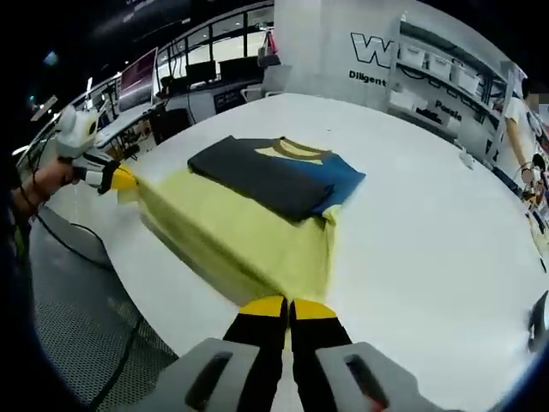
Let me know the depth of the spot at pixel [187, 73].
around 67.2 inches
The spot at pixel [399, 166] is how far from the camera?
around 14.5 inches
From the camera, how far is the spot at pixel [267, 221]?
around 9.6 inches
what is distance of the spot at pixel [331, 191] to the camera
around 10.6 inches
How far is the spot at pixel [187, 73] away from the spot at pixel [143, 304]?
around 114.5 inches
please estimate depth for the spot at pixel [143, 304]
around 6.0 inches
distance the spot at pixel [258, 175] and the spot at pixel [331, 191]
around 5.0 inches
